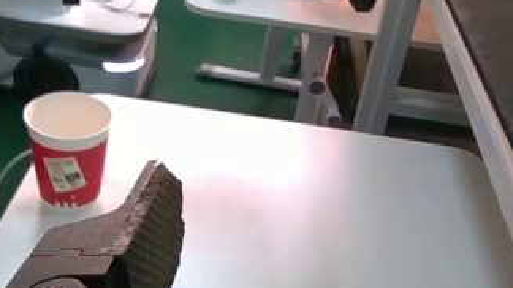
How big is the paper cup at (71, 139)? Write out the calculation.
True size ≈ 11.4 cm
Opposite edges: (62, 93), (85, 204)
Size in pixels = √((85 - 62)² + (204 - 93)²) = 113 px
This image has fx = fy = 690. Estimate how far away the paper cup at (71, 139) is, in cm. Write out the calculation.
Depth = focal length · true size / size in pixels = 690 · 11.4 / 113 = 69.6 cm
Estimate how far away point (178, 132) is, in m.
0.87
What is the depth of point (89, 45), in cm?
195.3
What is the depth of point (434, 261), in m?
0.76
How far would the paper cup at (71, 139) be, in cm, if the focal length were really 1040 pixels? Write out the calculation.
Depth = focal length · true size / size in pixels = 1040 · 11.4 / 113 = 104.9 cm
